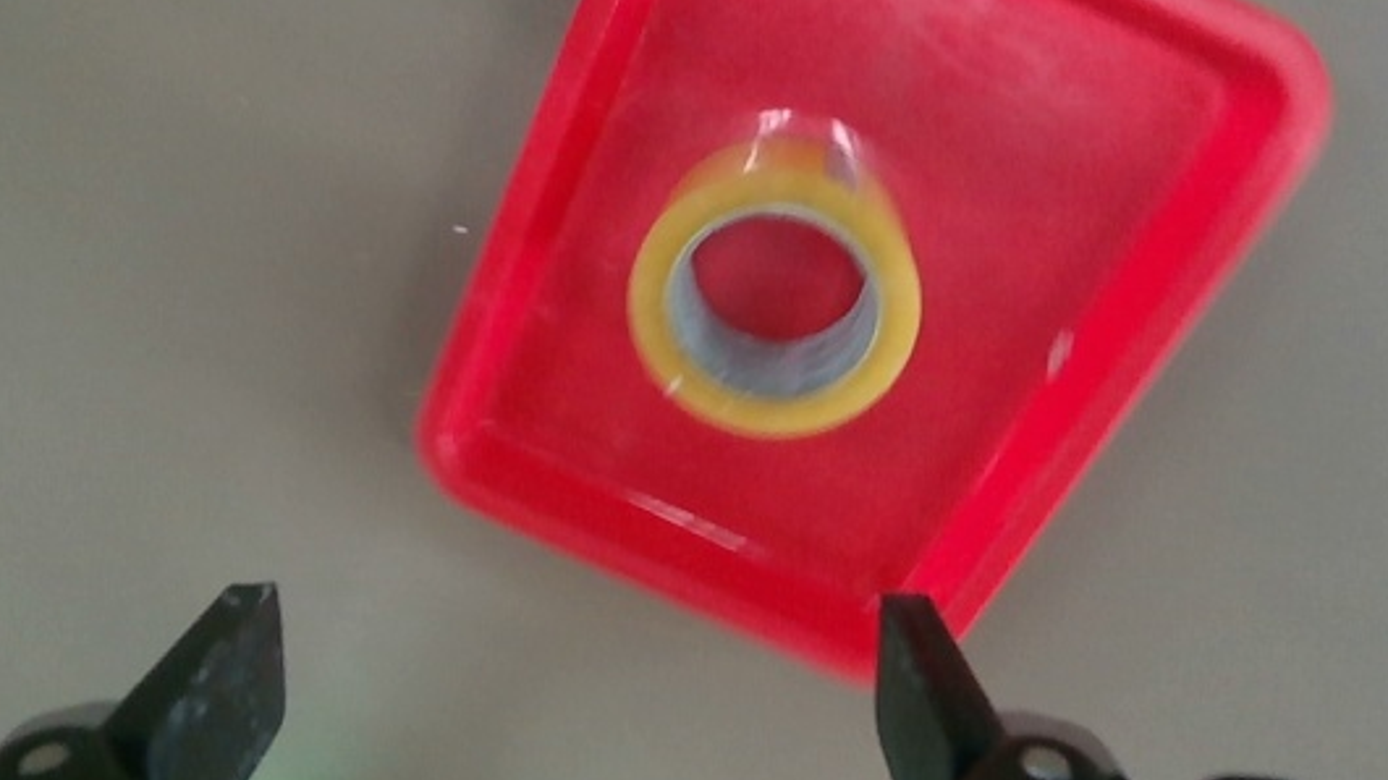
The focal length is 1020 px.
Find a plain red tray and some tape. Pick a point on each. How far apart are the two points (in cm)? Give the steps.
Plain red tray: pixel (1088, 124), depth ≈ 39.3 cm
Tape: pixel (768, 388), depth ≈ 41.2 cm
Offset across the image ≈ 16.1 cm
Depth offset = 41.2 - 39.3 = 1.9 cm
Total distance = √(offset across the image² + depth offset²) = √(16.1² + 1.9²) = 16.2 cm
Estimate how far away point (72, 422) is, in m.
0.526
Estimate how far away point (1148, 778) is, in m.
0.496
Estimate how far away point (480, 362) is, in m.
0.456
